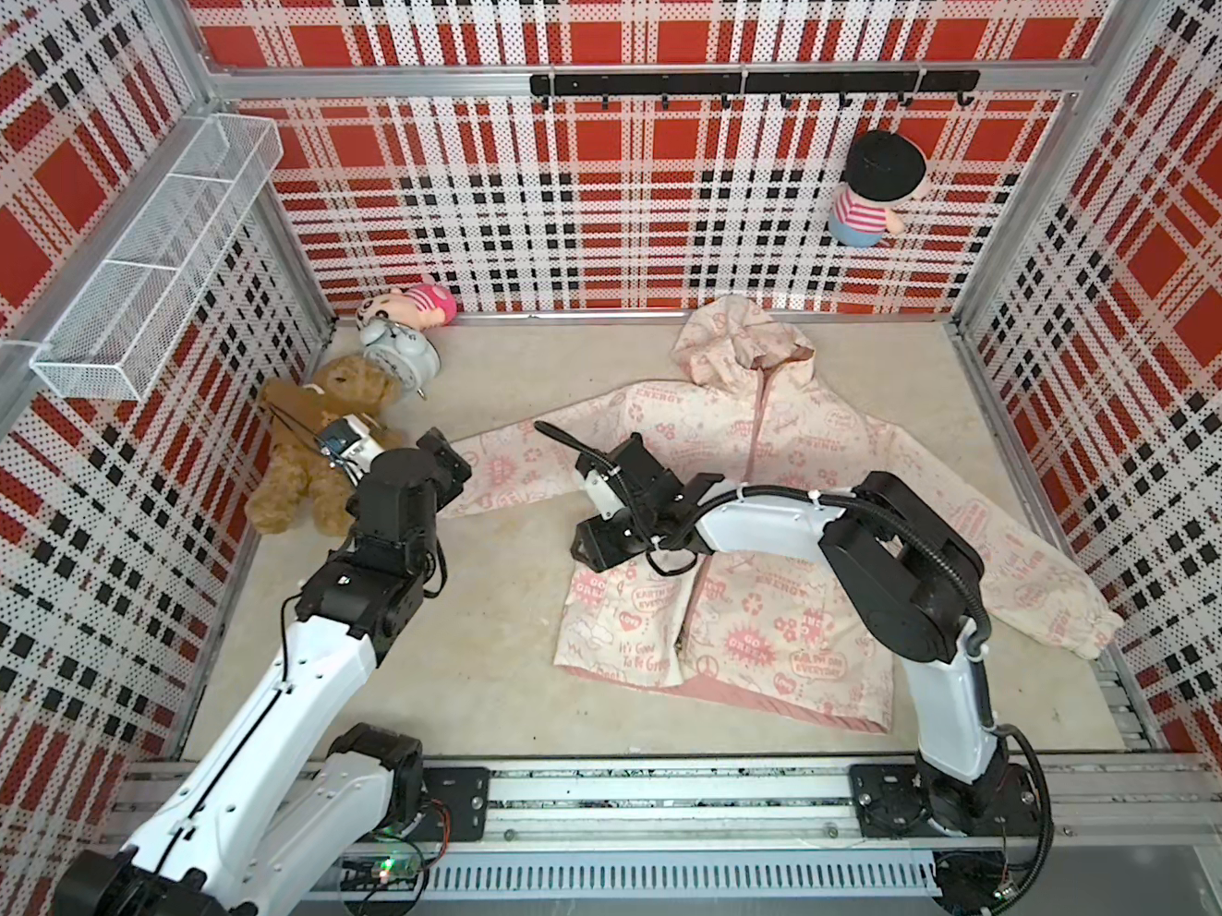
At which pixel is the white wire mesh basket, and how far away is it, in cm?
(103, 343), 69.3 cm
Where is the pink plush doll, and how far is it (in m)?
(421, 306), 1.177 m
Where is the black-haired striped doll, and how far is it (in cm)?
(882, 167), 94.2 cm
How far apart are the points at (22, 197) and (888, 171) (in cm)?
99.6
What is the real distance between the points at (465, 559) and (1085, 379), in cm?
91.8
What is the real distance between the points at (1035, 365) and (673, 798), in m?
0.846
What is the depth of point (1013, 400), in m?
1.143
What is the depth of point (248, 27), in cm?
87.2
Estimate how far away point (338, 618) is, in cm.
53.7
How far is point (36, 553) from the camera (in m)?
0.658
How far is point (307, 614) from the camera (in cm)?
53.8
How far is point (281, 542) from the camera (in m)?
0.925
